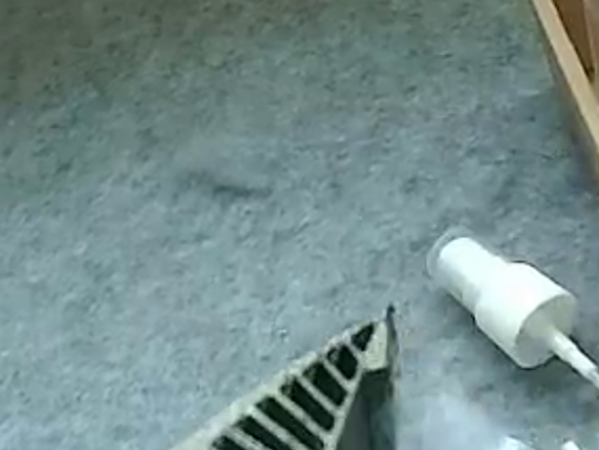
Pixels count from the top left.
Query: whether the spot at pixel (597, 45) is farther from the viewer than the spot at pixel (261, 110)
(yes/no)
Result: no
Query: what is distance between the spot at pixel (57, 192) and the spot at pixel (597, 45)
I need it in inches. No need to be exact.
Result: roughly 8 inches
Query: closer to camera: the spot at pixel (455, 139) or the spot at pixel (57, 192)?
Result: the spot at pixel (455, 139)
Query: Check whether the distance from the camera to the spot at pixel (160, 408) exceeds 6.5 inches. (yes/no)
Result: yes
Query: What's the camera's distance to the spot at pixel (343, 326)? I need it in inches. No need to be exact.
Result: roughly 11 inches
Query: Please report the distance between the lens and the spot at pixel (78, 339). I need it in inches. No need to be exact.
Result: roughly 12 inches
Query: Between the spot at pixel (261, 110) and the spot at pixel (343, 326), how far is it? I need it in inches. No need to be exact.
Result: roughly 4 inches
